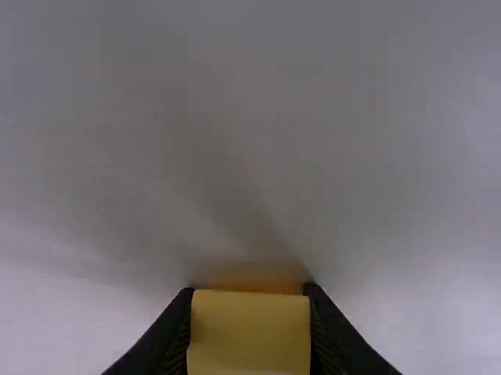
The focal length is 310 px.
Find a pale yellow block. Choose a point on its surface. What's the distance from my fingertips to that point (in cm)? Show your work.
Where the fingertips would meet: at (253, 303), depth ~ 9.5 cm
Pale yellow block: at (230, 336), depth ~ 6.3 cm
Forward = object depth - fingertip depth = 6.3 - 9.5 = -3.2 cm
Right of the fingertips ~ -0.5 cm
Down from the fingertips ~ -0.5 cm
Total distance = sqrt(forward**2 + right**2 + down**2) = sqrt((-3.2)**2 + (-0.5)**2 + (-0.5)**2) = 3.3 cm
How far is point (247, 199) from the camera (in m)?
0.088
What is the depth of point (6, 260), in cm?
10.2
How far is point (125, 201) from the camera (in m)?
0.088
